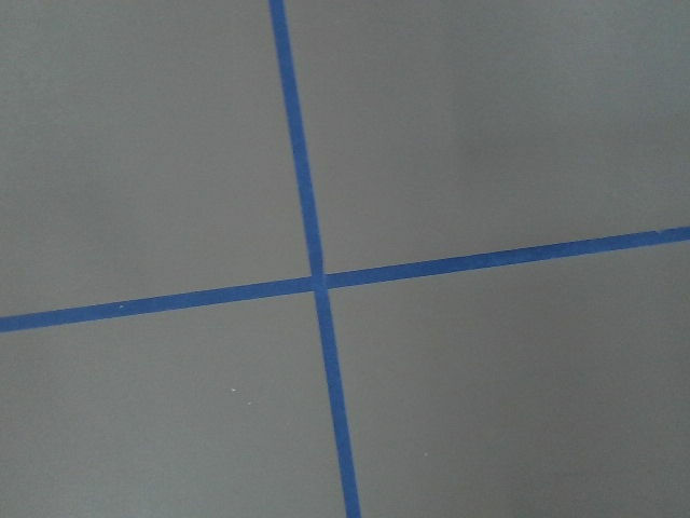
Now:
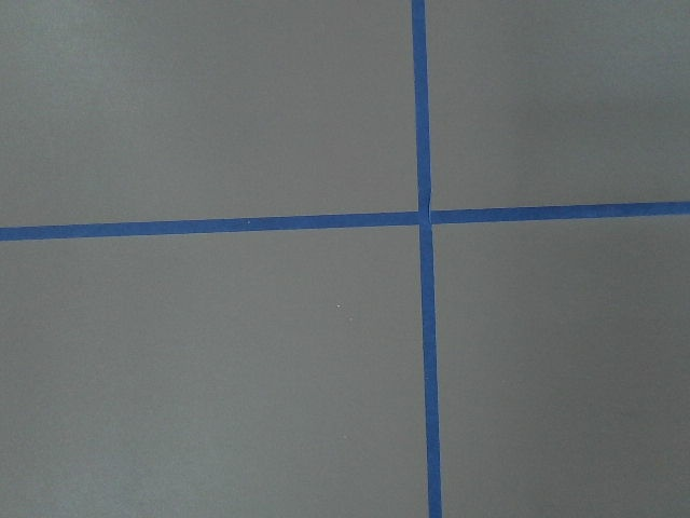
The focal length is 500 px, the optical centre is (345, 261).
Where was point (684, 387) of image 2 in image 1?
[616, 437]
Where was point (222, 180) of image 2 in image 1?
[87, 263]
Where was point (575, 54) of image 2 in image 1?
[463, 90]
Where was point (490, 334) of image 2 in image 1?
[403, 402]
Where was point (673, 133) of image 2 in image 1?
[576, 166]
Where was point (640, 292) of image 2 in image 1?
[560, 340]
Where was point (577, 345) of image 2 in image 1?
[498, 404]
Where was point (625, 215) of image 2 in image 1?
[535, 258]
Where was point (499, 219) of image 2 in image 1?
[400, 276]
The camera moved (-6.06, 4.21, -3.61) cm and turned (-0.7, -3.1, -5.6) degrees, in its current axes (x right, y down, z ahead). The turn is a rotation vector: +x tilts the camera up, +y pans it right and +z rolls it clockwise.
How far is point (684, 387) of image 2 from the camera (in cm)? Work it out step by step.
Same point in image 1: (616, 437)
Lens distortion: small
Corrected for the turn = (616, 437) rotated by (0.7, 3.1, 5.6) degrees = (632, 463)
Parallax in y = 463 - 387 = 76 px
Pixels from centre = 463 - 261 = 202 px
Depth = (focal length × move down - pixels from centre × move ahead) / parallax = (500 × 4.21 - 202 × (-3.61)) / 76 = (2105 - (-729.22)) / 76 = 2834.22 / 76 = 37.3 cm
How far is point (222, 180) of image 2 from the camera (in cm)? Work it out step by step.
Same point in image 1: (87, 263)
Lens distortion: small
Corrected for the turn = (87, 263) rotated by (0.7, 3.1, 5.6) degrees = (122, 234)
Parallax in x = 122 - 222 = -100 px
Pixels from centre = 122 - 345 = -223 px
Depth = (focal length × move right - pixels from centre × move ahead) / parallax = (500 × (-6.06) - (-223) × (-3.61)) / (-100) = (-3030 - 805.03) / (-100) = -3835.03 / (-100) = 38.4 cm
